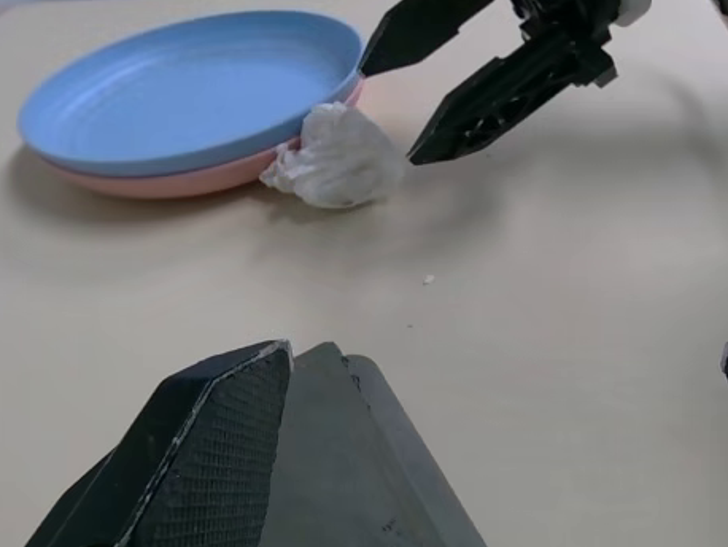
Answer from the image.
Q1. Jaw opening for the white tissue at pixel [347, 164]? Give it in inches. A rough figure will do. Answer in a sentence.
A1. Measured across, the white tissue at pixel [347, 164] comes to 2 inches.

